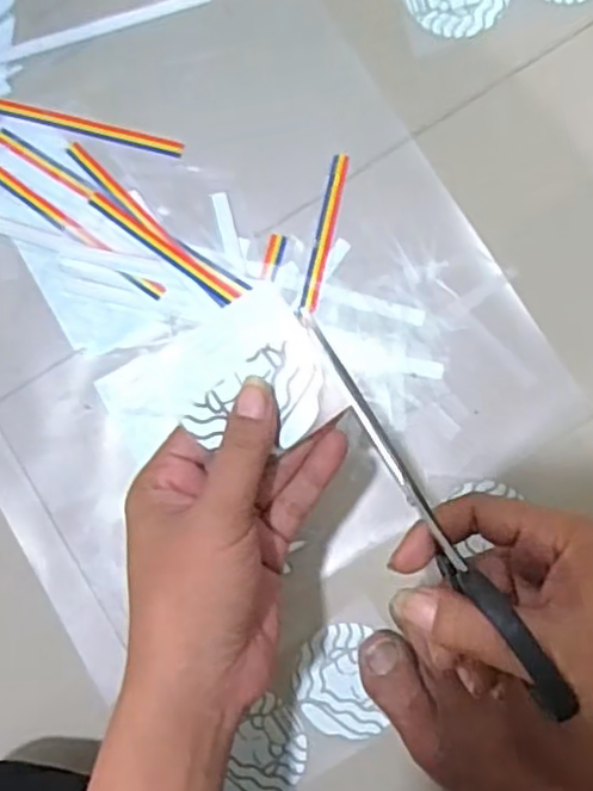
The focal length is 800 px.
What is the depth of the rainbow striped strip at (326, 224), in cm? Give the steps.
Endpoints: (343, 153), (307, 313)
True size: about 10.6 cm
Size in pixels = sqrt((343 - 307)^2 + (313 - 153)^2) = 164 px
Distance from the camera = focal length * true size / size in pixels = 800 * 10.6 / 164 = 51.7 cm
